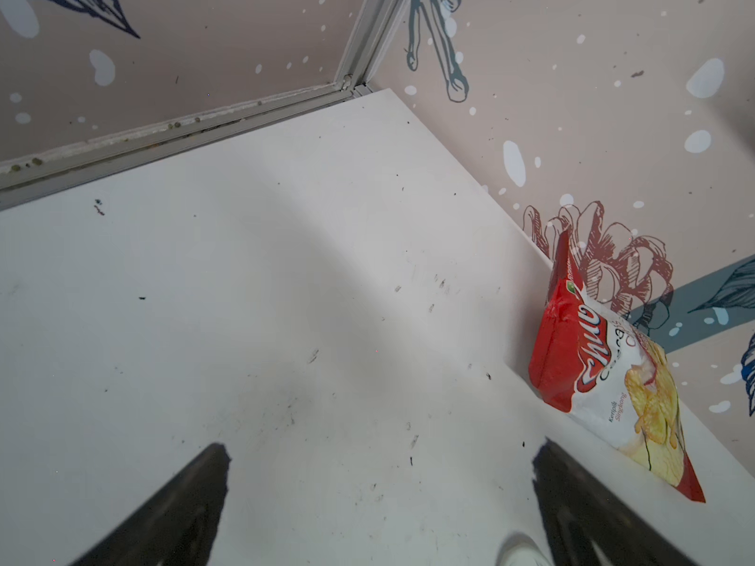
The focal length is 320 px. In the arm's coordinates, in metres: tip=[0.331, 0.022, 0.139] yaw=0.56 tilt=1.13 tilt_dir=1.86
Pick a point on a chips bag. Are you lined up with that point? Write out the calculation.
Chips bag: pixel (600, 374)
Spot straight below the gripper: (266, 483)
Gap right in the picture ~ 0.319 m
Gap up in the picture ~ 0.094 m
Picture right, in the arm's axes = (cos(yaw), sin(yaw)) = (cos(0.56), sin(0.56)) = (0.847, 0.531)
Picture up, in the arm's axes = (-sin(yaw), cos(yaw)) = (-0.531, 0.847)
Move = gap right * picture right + gap up * picture up = 0.319 * (0.847, 0.531) + 0.094 * (-0.531, 0.847) = (0.220, 0.249) m
Goal = tip + move = (0.331, 0.022) + (0.220, 0.249) = (0.551, 0.271) m
Length of the move = sqrt(0.220**2 + 0.249**2) = 0.332 m
Lined up (within 0.02 m)? 0.332 >= 0.02, so no
